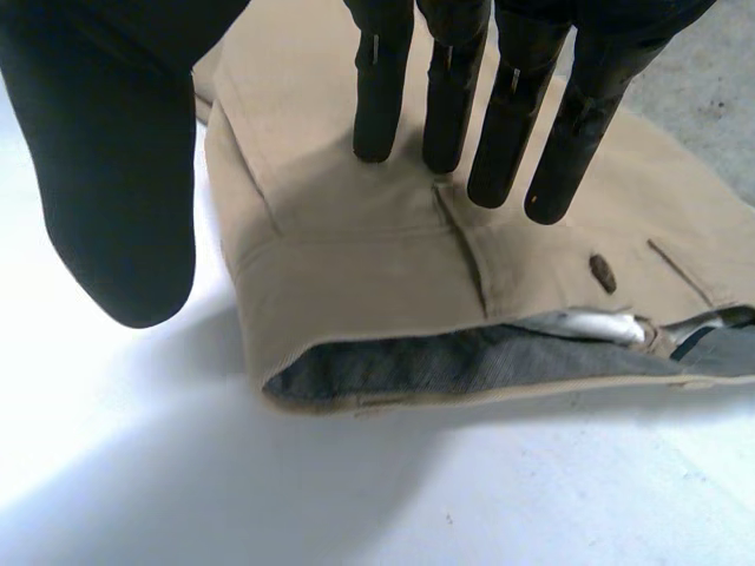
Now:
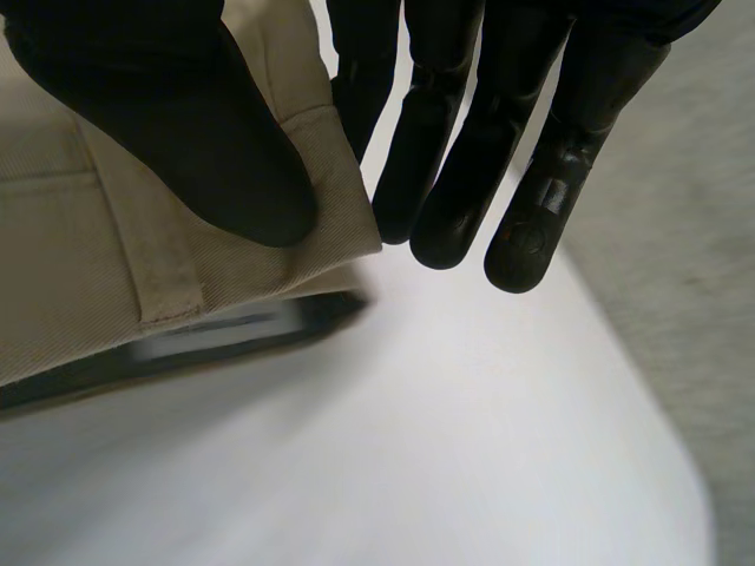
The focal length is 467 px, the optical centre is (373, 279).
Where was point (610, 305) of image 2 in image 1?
out of view
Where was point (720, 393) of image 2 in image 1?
out of view
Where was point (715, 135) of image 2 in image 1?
out of view
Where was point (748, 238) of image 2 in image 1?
out of view
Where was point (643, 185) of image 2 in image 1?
out of view
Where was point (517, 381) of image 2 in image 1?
out of view
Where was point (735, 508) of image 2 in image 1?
out of view
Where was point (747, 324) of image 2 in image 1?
out of view
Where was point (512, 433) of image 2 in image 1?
out of view
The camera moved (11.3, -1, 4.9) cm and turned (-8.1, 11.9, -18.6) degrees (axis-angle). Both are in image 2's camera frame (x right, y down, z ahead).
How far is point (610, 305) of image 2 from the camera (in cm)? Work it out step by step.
In image 1: out of view, so can't triangulate
Estimated depth ≈ 58.7 cm
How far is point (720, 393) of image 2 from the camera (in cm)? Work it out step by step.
In image 1: out of view, so can't triangulate
Estimated depth ≈ 54.4 cm
